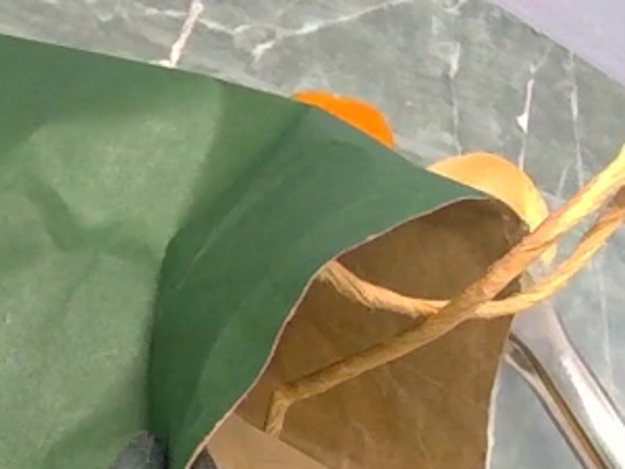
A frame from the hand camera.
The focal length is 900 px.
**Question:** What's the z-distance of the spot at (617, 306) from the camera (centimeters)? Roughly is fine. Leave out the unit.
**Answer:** 57

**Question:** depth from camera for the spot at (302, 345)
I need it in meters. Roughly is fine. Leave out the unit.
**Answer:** 0.18

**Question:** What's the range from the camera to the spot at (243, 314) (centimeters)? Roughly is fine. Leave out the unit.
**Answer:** 14

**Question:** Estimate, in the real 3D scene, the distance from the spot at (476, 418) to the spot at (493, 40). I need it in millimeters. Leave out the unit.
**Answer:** 471

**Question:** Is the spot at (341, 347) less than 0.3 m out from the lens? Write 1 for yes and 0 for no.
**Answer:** 1

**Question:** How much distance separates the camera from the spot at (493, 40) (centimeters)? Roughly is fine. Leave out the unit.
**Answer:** 63

